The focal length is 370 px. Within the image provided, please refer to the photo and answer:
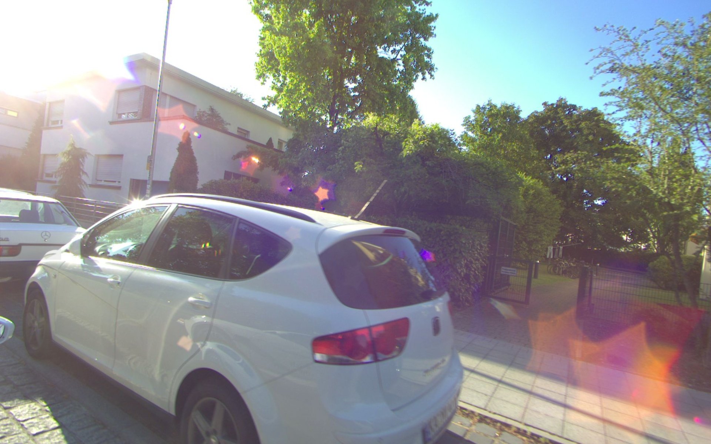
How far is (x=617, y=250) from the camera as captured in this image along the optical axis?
43.9 m

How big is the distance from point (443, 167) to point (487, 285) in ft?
10.4

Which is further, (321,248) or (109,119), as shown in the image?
(109,119)

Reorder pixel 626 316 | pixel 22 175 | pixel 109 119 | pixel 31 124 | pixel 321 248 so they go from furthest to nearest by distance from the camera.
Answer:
1. pixel 31 124
2. pixel 22 175
3. pixel 109 119
4. pixel 626 316
5. pixel 321 248

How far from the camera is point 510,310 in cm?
801

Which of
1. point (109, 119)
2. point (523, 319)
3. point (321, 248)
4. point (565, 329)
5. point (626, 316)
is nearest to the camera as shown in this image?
point (321, 248)

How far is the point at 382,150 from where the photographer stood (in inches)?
328

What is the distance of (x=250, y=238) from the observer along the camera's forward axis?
2.18 meters

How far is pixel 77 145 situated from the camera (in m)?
19.8

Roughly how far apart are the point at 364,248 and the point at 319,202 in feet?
47.1

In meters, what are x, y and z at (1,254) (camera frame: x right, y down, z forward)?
(-4.62, 0.28, 4.75)

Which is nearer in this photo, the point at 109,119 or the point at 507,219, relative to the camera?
the point at 507,219

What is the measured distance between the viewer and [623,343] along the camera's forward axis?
610cm

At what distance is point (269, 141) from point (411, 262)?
1935 centimetres

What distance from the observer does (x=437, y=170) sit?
781cm

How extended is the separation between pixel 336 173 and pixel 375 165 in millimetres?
855

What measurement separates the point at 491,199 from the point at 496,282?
2125 mm

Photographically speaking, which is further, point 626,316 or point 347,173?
point 626,316

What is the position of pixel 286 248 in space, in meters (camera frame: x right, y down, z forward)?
(-0.37, 0.09, 1.94)

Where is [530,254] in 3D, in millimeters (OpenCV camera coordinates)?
(11009, 1393, 23232)

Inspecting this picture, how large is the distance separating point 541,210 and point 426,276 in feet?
77.0

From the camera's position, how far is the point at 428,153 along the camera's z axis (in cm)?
809

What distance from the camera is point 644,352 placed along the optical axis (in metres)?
5.68
